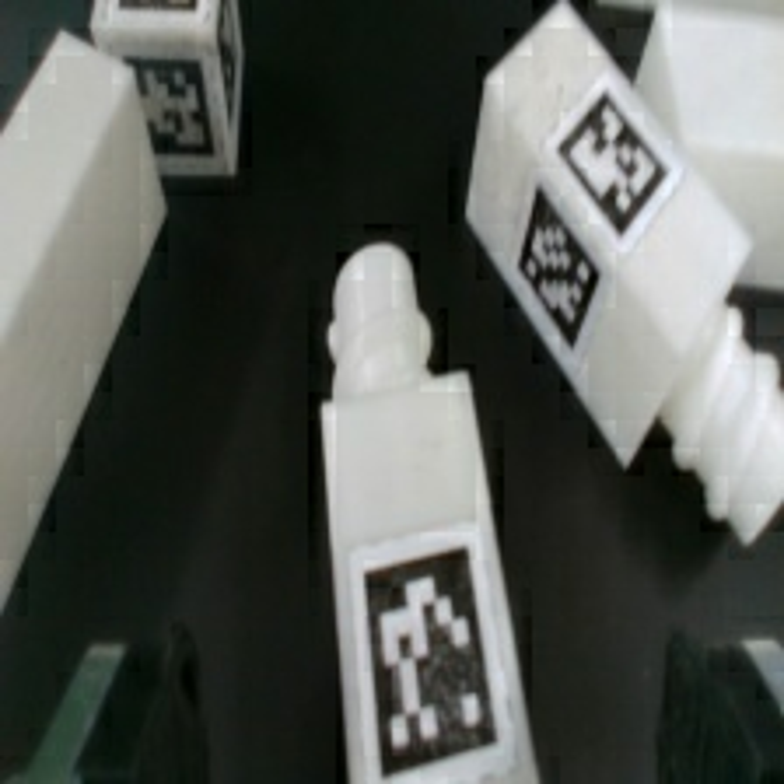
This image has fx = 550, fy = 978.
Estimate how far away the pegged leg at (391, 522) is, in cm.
10.2
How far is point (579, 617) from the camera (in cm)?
13.1
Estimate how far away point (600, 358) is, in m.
0.138
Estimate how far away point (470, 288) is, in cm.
15.8
